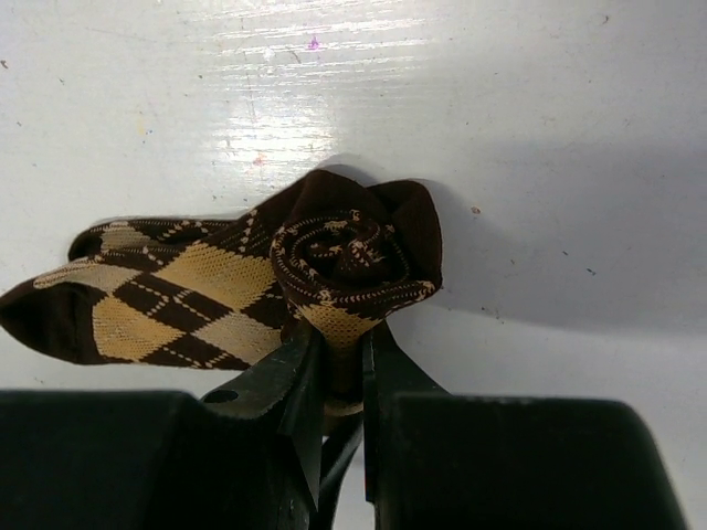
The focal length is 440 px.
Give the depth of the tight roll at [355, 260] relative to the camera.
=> ~12.0 centimeters.
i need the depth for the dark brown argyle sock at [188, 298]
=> ~17.9 centimeters.
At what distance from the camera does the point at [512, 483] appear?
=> ~3.0 centimeters.
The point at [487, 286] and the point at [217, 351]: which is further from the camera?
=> The point at [217, 351].
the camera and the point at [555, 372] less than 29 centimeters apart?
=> Yes.
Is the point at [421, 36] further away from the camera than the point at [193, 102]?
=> No.
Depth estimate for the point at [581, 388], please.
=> ~15.7 centimeters.
